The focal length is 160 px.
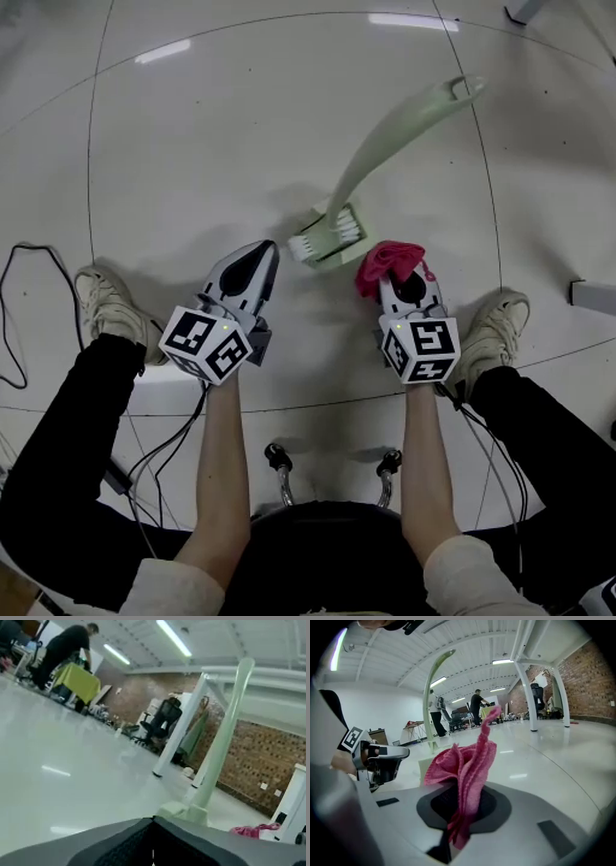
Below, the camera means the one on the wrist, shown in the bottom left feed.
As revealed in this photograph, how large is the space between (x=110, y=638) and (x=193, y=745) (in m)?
5.028

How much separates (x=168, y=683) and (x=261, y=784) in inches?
142.67

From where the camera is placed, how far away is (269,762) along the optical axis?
7.490ft

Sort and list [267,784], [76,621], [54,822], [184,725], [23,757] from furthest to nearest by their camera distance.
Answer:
[76,621] → [267,784] → [184,725] → [23,757] → [54,822]

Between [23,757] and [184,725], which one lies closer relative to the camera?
[23,757]

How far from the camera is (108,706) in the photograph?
250.88 inches

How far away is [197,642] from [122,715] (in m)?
3.300

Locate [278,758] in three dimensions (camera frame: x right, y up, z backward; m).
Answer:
(2.035, -0.255, -2.212)

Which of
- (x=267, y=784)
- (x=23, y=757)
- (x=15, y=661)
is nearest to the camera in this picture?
(x=23, y=757)

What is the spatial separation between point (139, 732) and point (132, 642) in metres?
3.355

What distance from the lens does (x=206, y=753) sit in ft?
10.055

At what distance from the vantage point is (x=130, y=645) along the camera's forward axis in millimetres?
5083

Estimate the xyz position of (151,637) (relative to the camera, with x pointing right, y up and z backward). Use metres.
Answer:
(-0.033, 3.110, -4.165)

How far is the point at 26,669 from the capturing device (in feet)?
10.298

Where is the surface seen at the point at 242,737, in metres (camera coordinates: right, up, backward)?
(1.648, 0.101, -2.716)

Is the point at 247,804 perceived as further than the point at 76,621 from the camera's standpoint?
No

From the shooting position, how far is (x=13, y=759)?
0.293 m

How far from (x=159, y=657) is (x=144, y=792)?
18.038ft

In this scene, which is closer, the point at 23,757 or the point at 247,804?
the point at 23,757

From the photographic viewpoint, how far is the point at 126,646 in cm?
528.9

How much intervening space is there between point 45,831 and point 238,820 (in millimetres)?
1016

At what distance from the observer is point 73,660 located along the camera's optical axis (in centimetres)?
243.7

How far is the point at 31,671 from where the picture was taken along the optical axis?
3183mm
